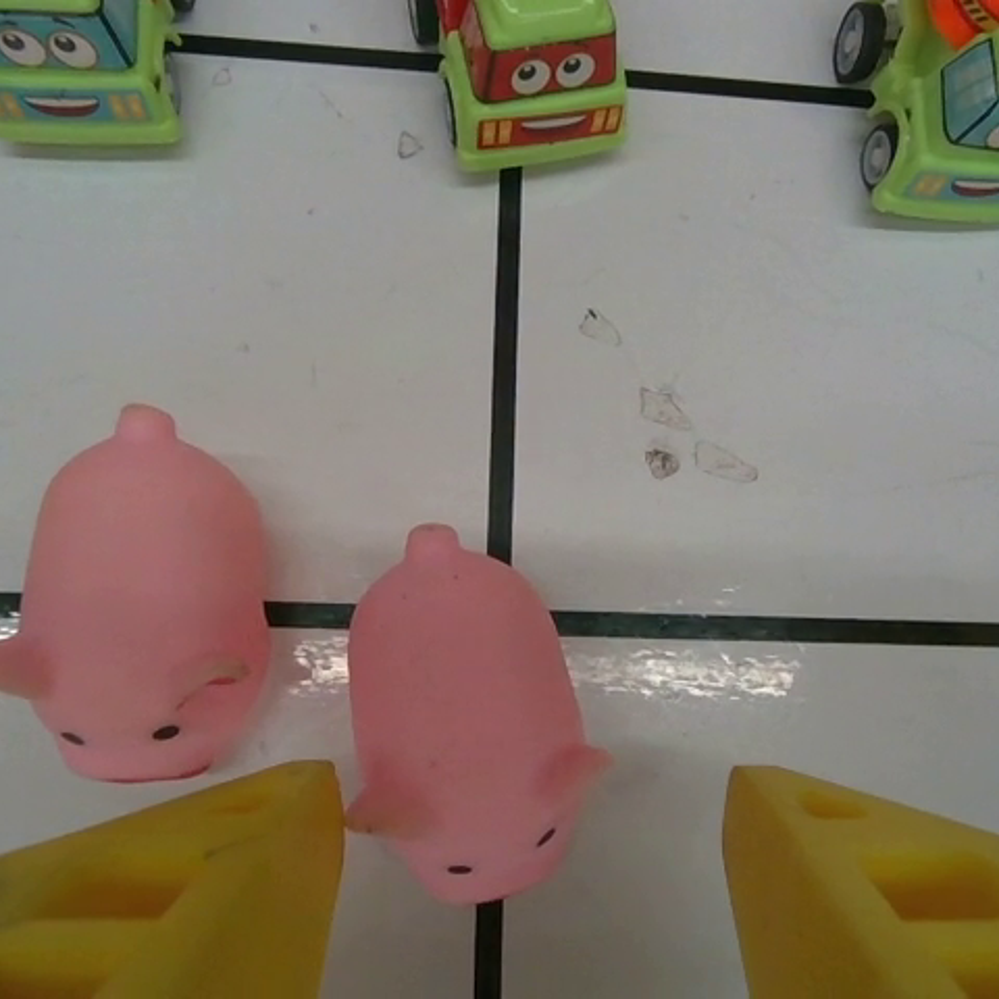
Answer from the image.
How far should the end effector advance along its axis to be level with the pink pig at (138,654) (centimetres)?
1.3 centimetres
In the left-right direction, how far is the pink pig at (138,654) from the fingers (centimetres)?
4.8 centimetres left
